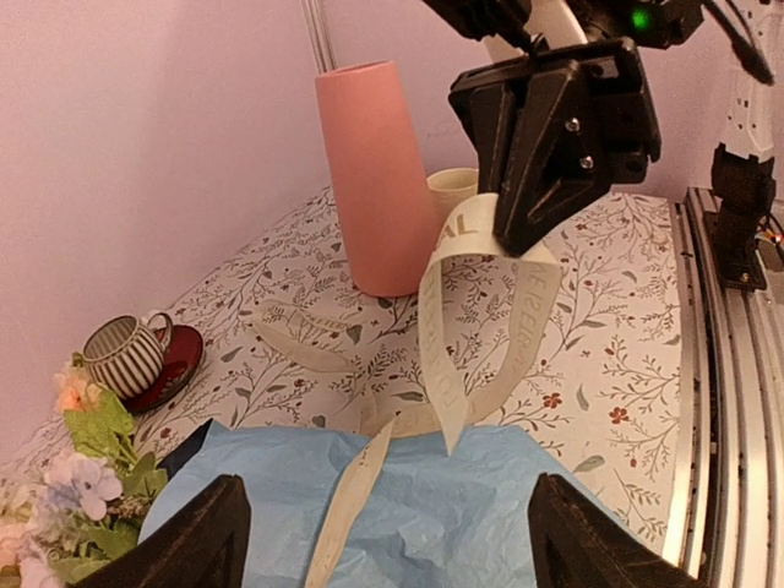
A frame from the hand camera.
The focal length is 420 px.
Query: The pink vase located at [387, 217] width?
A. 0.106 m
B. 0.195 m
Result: A.
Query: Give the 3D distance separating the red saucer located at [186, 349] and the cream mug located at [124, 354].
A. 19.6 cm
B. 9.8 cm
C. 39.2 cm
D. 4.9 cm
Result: B.
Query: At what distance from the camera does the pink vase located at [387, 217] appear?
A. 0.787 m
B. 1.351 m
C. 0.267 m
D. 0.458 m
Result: D.
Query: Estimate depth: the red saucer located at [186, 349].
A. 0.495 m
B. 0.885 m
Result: A.
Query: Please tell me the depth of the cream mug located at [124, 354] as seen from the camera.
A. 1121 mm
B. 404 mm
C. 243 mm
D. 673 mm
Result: B.
